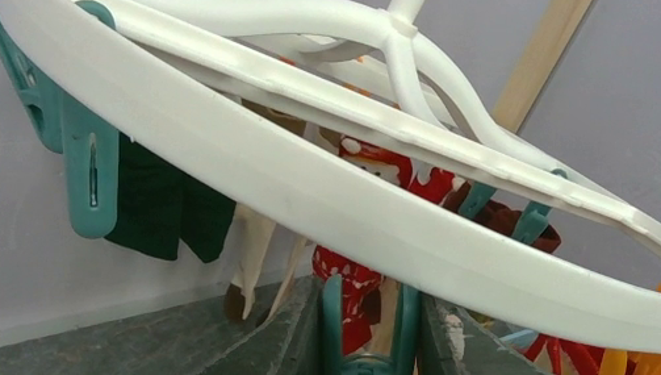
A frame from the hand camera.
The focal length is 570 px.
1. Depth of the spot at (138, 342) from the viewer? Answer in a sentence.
I'd estimate 0.656 metres.
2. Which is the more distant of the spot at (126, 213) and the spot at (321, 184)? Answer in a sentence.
The more distant is the spot at (126, 213).
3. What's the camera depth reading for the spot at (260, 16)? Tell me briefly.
Depth: 0.256 metres.
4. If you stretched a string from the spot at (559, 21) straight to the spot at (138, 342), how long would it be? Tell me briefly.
Estimated: 0.546 metres.
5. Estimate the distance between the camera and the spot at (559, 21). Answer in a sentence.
It's roughly 0.387 metres from the lens.
